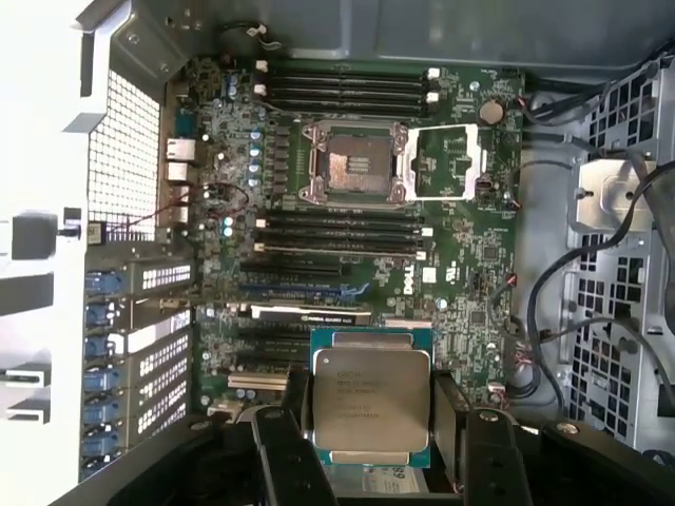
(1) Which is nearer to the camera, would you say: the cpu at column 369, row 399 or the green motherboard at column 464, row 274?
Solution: the cpu
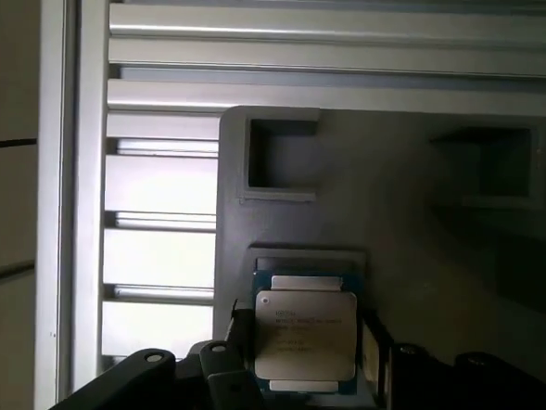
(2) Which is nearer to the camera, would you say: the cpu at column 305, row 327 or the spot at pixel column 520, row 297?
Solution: the cpu at column 305, row 327
